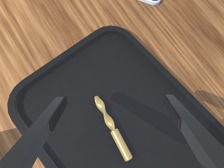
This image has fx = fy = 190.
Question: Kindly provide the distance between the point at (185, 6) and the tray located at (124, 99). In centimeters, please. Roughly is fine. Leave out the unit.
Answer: 17

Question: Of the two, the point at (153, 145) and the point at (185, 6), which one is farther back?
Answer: point at (185, 6)

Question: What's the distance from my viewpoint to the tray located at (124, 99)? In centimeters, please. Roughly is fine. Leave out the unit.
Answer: 22

